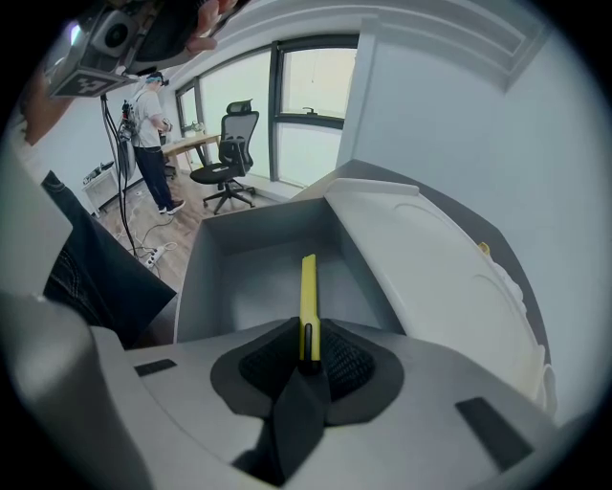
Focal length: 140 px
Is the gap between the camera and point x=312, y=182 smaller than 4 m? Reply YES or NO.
YES
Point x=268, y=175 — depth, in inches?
81.8 in
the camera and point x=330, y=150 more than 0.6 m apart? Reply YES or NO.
YES
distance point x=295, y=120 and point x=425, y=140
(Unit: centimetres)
137.8 cm
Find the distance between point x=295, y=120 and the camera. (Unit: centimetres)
136.3 cm
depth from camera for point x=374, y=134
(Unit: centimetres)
93.2 cm
